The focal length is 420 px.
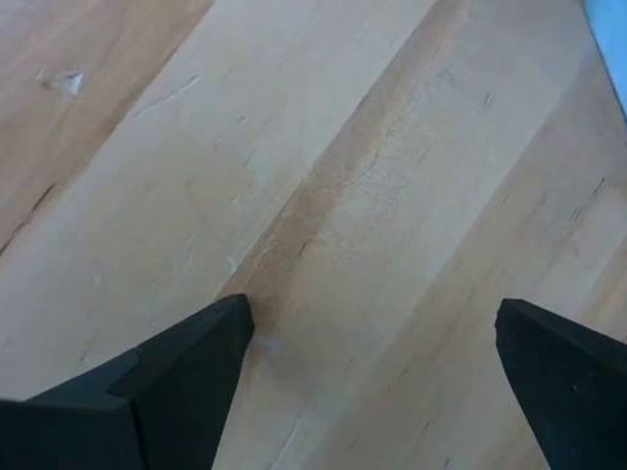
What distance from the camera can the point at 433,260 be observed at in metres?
0.118

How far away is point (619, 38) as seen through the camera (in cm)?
12.1

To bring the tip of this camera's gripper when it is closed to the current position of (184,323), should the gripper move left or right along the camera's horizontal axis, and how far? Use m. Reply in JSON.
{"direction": "left", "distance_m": 0.041}

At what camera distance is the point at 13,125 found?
10.2cm

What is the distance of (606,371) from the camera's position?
2.57 inches

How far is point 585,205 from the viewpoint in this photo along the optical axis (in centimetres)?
12.4

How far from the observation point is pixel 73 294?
0.346 feet

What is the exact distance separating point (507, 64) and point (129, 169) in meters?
0.106

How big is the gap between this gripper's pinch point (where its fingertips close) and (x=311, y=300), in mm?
17

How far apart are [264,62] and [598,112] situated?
10.0 cm

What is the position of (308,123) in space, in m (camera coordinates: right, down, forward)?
(-0.001, -0.029, 0.111)

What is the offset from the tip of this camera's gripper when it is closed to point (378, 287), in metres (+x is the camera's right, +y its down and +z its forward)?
(0.003, -0.005, 0.007)

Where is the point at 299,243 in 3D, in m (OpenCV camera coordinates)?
(-0.003, 0.002, 0.113)

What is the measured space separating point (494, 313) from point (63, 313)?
11.5cm

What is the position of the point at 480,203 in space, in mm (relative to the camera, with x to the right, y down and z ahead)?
(48, -9, 119)

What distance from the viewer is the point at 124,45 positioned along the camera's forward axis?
10.4cm

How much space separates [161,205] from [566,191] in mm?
115

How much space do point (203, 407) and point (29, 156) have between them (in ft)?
0.239

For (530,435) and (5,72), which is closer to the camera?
(5,72)

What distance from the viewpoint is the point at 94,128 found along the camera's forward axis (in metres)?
0.104

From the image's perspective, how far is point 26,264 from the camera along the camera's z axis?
10.4 centimetres

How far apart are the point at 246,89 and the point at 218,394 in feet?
0.240

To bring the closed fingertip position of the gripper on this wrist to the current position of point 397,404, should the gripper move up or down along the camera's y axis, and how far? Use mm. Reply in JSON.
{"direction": "down", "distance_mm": 28}

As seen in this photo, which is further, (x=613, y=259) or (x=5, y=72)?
(x=613, y=259)
